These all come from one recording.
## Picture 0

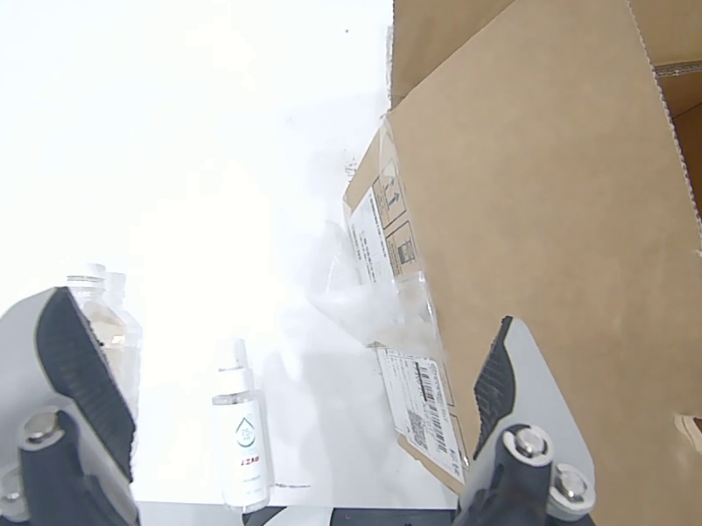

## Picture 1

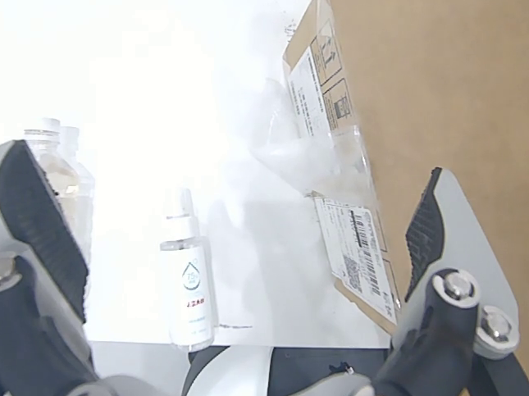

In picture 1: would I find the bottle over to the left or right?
left

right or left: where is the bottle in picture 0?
left

